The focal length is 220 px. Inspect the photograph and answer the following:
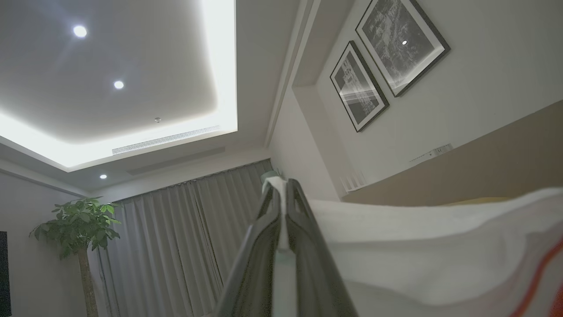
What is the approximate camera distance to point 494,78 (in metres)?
0.930

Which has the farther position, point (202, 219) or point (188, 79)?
point (202, 219)

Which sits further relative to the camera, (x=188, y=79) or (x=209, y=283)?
(x=209, y=283)

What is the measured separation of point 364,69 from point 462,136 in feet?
2.647

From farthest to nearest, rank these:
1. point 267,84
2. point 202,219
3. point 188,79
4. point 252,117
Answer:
point 202,219 → point 252,117 → point 267,84 → point 188,79

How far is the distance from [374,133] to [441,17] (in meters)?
0.833

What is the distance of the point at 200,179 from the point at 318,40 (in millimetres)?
2882

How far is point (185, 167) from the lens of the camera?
3.676 meters

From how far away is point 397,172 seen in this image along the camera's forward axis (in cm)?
161.3

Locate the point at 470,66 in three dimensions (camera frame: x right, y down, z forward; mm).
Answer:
(924, -496, 1003)

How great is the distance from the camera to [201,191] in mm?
3657

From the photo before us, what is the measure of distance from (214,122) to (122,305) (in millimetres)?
2945

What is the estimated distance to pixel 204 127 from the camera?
3114 mm

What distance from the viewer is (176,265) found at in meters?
3.249

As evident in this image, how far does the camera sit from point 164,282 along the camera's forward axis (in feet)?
10.336

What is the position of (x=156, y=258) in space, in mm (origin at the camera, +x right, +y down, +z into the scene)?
(-1912, 1388, 3230)

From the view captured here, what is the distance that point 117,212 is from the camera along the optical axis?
332.2cm
